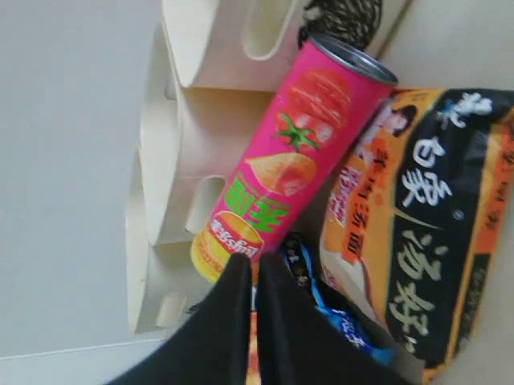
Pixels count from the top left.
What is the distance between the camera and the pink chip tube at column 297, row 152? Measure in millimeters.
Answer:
274 mm
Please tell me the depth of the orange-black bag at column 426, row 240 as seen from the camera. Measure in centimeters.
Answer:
20.9 cm
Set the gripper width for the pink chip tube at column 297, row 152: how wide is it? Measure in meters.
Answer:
0.062 m
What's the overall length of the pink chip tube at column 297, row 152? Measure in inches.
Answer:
8.5 in
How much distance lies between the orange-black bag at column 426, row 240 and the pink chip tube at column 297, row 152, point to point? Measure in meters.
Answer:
0.102 m
